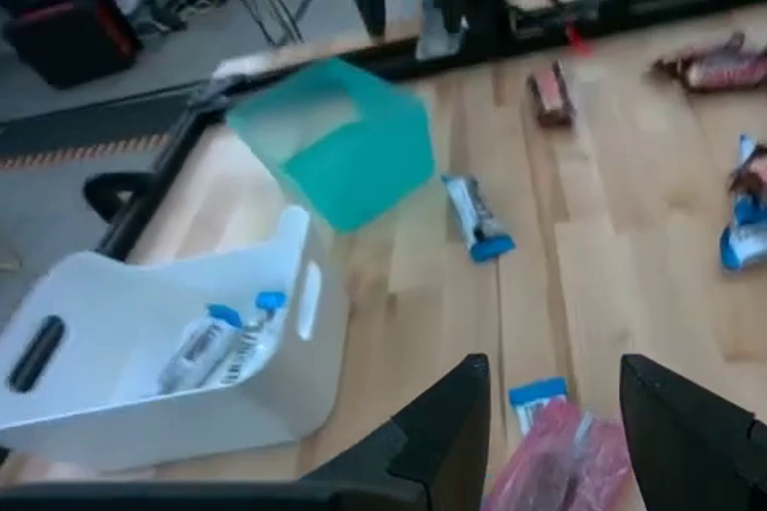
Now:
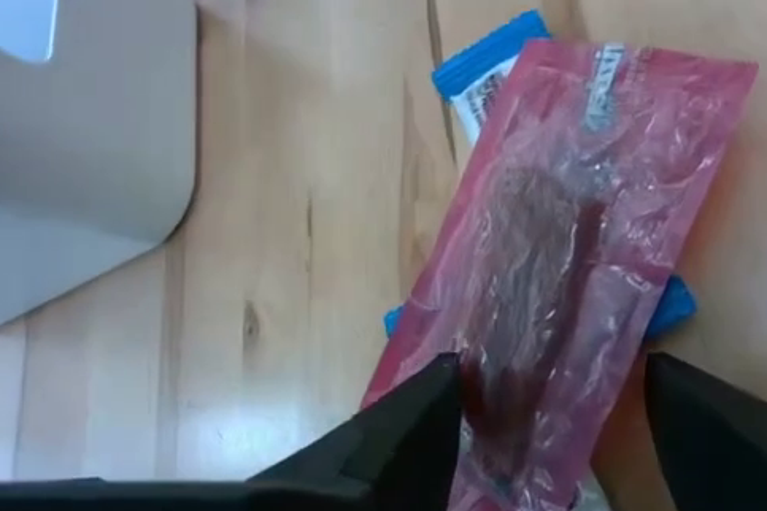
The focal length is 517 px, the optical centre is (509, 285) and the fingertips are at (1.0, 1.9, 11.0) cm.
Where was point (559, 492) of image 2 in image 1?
out of view
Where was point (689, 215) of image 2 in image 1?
[612, 491]
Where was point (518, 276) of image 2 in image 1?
[536, 503]
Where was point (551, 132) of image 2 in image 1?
[559, 442]
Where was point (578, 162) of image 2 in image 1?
[570, 459]
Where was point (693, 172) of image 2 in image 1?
[614, 474]
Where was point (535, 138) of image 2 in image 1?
[552, 442]
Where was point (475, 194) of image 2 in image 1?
[521, 459]
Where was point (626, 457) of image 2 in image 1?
out of view
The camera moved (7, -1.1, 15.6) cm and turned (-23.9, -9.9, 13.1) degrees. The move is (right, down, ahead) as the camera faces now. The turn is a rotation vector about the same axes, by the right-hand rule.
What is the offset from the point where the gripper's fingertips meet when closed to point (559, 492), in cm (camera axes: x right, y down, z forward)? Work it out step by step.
Match in image 1: out of view, so can't triangulate
Depth by eye ≈ 10.0 cm
Right of the camera = (x − centre x) × depth / focal length = (559 − 509) × 10.0 / 517 = 1.0 cm
Down from the camera = (y − centre y) × depth / focal length = (492 − 285) × 10.0 / 517 = 4.0 cm
From the fingertips = (right, down, depth) − fingertips = (1.0, 4.0, 10.0) − (1.0, 1.9, 11.0) = (0.0, 2.1, -1.0) cm
Is that point where the fingertips would close? maybe
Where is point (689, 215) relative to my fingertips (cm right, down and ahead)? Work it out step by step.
Match in image 1: (612, 491)
Lens distortion: small
With the camera's turn undone = (612, 491) rotated by (23.9, 9.9, -13.1) degrees = (720, 233)
Shift in x = 720 − 689 = 31 px
Pixels from centre = 720 − 509 = 211 px
Depth = (focal length × move right − pixels from centre × move ahead) / shift = (517 × 7 − 211 × 15.6) / 31 = (3619 − 3291.6) / 31 = 327.4 / 31 = 10.6 cm
Right of the camera = (x − centre x) × depth / focal length = (689 − 509) × 10.6 / 517 = 3.7 cm
Down from the camera = (y − centre y) × depth / focal length = (215 − 285) × 10.6 / 517 = -1.4 cm
From the fingertips = (right, down, depth) − fingertips = (3.7, -1.4, 10.6) − (1.0, 1.9, 11.0) = (2.7, -3.3, -0.4) cm
Is that point where the fingertips would close? no
